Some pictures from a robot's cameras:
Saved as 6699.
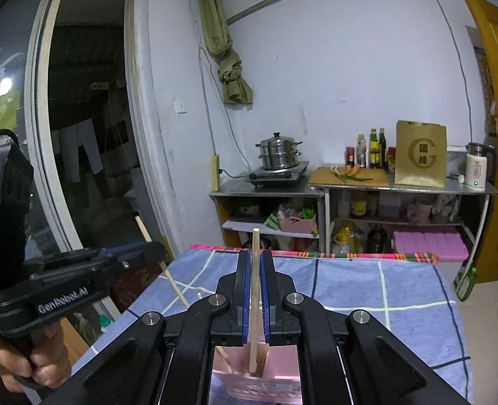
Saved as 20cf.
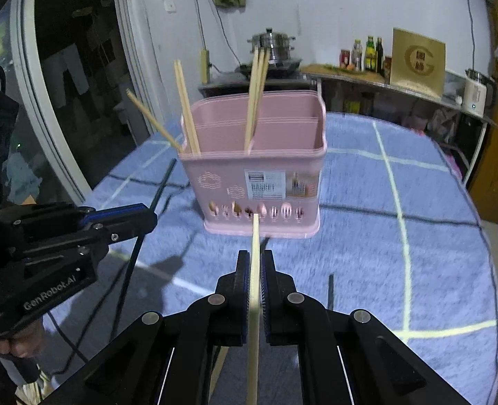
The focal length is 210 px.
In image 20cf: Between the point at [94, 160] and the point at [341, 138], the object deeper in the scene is the point at [94, 160].
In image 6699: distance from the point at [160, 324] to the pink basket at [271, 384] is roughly 22.4 centimeters
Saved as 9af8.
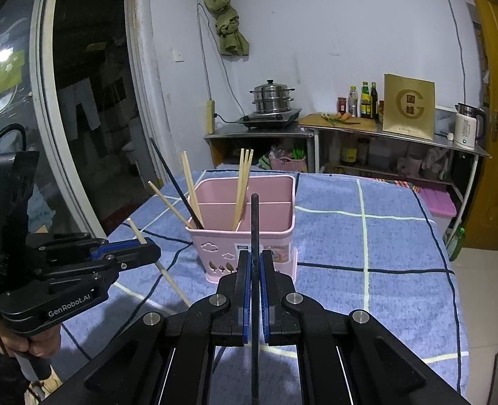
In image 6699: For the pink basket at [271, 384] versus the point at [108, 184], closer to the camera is the pink basket at [271, 384].
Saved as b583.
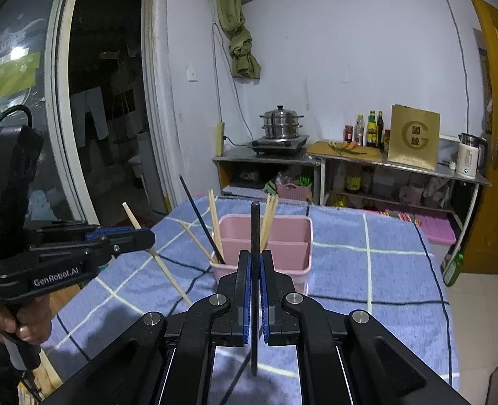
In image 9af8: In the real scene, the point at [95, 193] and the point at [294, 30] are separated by 323.2 centimeters, point to point.
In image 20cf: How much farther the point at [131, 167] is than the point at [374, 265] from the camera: 25.0 centimeters.
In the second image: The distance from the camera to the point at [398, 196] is 25.8 centimeters.
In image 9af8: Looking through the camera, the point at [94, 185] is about 264.0 centimeters away.
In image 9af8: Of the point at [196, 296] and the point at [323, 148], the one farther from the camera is the point at [323, 148].
